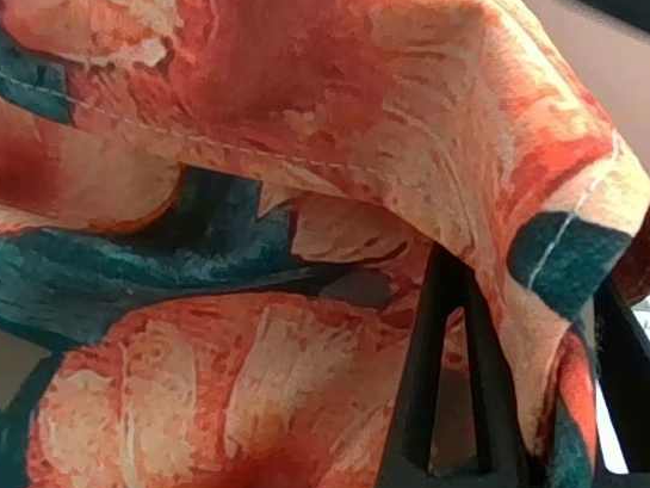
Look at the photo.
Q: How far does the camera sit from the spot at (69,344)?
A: 0.164 metres
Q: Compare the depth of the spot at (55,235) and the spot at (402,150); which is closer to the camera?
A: the spot at (402,150)
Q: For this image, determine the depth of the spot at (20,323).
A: 0.166 metres
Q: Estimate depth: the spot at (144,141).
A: 0.157 metres
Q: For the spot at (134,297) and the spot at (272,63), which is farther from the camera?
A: the spot at (134,297)
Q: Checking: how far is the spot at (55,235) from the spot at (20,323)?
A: 0.019 metres
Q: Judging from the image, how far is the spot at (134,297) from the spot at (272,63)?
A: 0.058 metres
